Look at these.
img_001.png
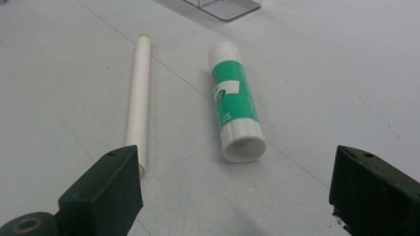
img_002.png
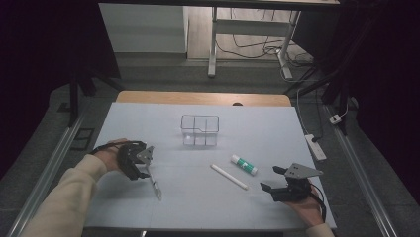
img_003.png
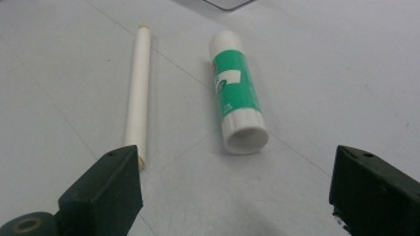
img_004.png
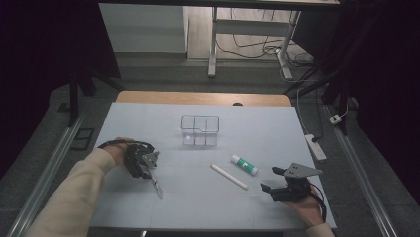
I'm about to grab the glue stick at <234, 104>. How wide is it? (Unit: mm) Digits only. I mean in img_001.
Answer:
24
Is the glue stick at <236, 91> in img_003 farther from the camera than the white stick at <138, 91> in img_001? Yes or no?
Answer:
No
